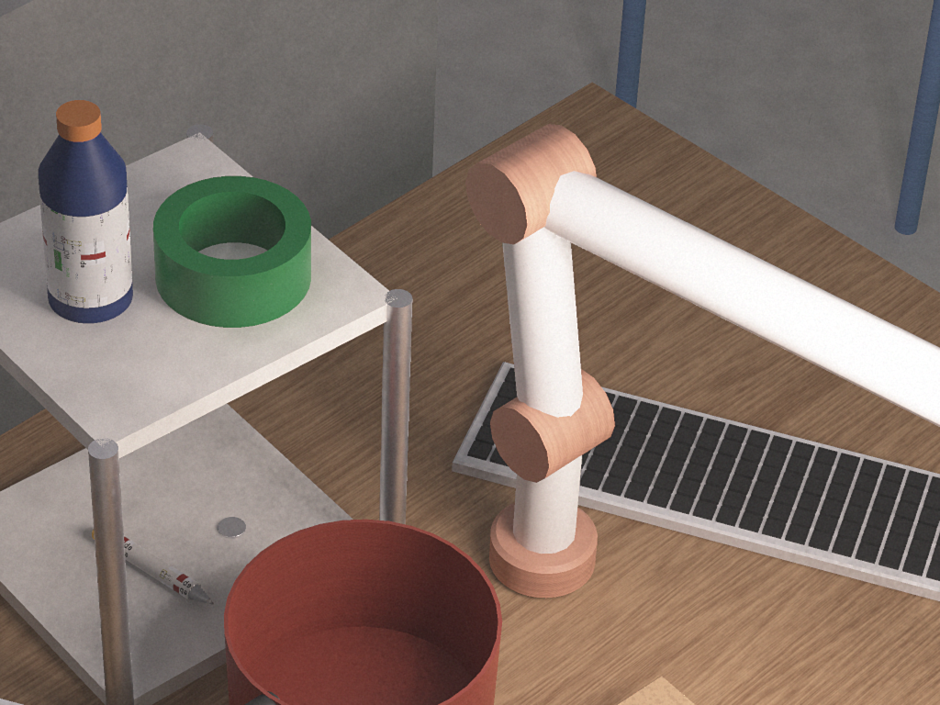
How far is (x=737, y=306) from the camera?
2029 mm

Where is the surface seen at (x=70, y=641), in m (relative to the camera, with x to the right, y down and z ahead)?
(-0.301, 0.218, 2.195)

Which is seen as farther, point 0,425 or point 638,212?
point 0,425

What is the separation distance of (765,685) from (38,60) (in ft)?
2.76

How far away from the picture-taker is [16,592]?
2230 millimetres

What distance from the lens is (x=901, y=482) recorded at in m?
2.36

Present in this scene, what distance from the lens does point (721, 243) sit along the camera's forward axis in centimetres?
204.2

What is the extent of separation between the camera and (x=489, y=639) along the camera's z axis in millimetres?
2138

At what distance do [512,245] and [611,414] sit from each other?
17.9 centimetres

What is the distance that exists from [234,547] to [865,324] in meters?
0.55

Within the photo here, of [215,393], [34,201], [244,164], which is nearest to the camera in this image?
[215,393]

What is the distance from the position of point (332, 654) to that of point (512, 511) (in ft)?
0.62

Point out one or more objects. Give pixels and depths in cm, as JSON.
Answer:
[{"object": "marker", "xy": [163, 572], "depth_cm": 223.2}, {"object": "bottle", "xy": [84, 219], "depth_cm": 200.1}]

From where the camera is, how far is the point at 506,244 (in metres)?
2.09

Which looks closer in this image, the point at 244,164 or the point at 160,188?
the point at 160,188

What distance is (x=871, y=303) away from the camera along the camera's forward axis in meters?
2.54

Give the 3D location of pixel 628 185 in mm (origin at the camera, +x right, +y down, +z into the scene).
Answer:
(144, -152, 2654)

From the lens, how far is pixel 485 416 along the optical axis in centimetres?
239.9
